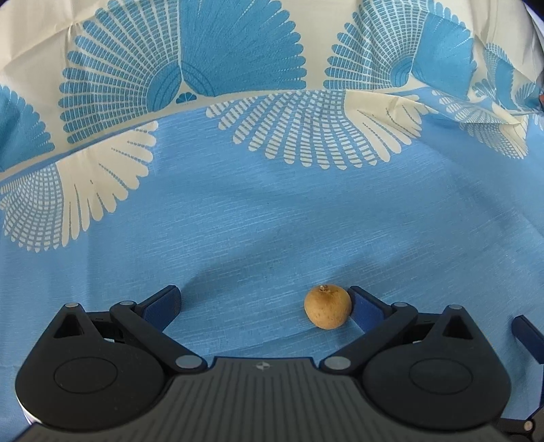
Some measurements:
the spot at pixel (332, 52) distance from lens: 22.7 centimetres
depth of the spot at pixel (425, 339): 6.4 centimetres
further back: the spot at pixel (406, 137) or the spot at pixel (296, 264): the spot at pixel (406, 137)
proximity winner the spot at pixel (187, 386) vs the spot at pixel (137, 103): the spot at pixel (187, 386)
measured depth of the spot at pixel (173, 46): 18.5 centimetres
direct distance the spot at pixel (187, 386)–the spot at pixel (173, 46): 26.0 centimetres
